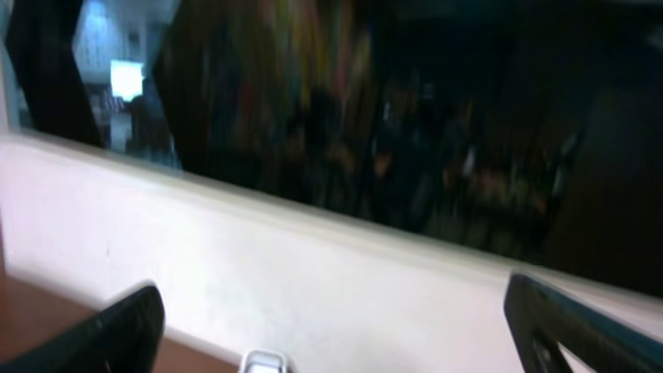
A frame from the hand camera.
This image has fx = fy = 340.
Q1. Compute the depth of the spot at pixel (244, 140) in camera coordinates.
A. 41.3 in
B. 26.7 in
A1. B

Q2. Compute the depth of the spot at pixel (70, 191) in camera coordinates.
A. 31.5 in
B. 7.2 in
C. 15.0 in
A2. A

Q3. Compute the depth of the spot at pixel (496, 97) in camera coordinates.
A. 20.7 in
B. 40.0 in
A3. A

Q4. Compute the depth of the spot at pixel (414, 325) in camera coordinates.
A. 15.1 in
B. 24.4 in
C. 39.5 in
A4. B

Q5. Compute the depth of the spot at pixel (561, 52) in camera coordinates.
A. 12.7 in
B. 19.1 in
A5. B

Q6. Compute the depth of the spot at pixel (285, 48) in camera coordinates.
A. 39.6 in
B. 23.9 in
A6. B

